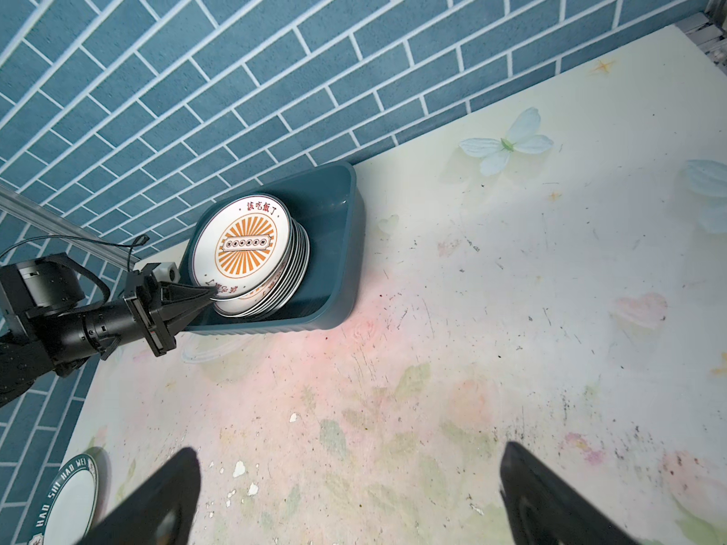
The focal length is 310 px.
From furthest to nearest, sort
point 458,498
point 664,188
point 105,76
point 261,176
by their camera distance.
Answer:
point 261,176
point 105,76
point 664,188
point 458,498

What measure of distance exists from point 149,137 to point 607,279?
70.3 centimetres

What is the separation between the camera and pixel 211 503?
0.39m

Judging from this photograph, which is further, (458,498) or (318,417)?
(318,417)

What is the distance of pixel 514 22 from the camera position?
433mm

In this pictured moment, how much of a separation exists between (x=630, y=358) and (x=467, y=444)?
0.16 metres

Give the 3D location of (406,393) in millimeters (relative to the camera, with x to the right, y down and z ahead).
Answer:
(48, 131, 350)

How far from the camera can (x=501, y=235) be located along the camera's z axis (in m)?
0.39

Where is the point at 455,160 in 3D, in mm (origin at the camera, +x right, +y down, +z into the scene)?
(136, -155, 473)

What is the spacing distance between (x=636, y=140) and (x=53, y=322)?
695 millimetres

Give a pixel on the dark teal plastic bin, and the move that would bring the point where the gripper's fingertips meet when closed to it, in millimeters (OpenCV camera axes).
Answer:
[344, 264], offset (-17, -63, 287)

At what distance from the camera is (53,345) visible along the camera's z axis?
325mm

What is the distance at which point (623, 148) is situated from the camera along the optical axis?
1.234 feet

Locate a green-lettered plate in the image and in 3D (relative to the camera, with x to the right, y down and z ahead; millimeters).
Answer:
(66, 500), at (-544, 388, 509)

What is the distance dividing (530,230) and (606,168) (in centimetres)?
10.2

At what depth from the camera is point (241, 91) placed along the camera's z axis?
480mm

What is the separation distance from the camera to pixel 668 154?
35.3cm

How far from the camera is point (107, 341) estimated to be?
0.35 meters

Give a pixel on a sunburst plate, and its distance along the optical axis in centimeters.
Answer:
(243,248), 48.7 centimeters

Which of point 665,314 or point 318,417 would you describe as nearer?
point 665,314
